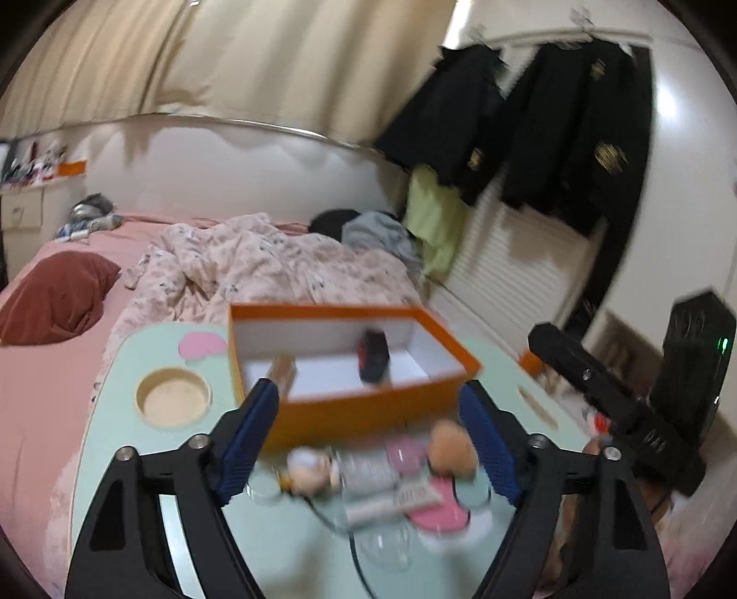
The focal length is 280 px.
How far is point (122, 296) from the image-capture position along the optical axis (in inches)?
25.04

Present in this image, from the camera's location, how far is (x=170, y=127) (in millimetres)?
944

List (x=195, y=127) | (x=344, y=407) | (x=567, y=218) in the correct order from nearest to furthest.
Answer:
(x=344, y=407) → (x=567, y=218) → (x=195, y=127)

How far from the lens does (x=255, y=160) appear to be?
48.64 inches

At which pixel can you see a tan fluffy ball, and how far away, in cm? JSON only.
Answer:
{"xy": [453, 449], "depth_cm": 21.8}

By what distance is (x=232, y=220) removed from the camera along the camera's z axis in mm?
1029

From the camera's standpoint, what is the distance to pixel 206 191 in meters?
1.217

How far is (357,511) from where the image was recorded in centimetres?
16.4

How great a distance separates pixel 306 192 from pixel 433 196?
70.0cm

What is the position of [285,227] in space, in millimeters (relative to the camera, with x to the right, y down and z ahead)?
(-430, -433, 1428)

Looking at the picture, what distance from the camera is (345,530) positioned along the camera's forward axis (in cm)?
15.9

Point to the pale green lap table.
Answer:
(106, 443)

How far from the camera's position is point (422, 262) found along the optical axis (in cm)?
130.6

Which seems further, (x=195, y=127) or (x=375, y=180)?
(x=375, y=180)

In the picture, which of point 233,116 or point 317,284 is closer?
point 317,284

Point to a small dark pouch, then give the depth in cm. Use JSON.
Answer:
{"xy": [374, 357], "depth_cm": 30.7}

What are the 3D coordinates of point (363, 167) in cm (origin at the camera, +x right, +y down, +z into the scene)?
(-1.6, -80.4, 147.3)

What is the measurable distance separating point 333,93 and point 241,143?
0.533 metres

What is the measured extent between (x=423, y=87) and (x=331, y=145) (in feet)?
1.977

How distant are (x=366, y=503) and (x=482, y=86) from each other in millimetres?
1319
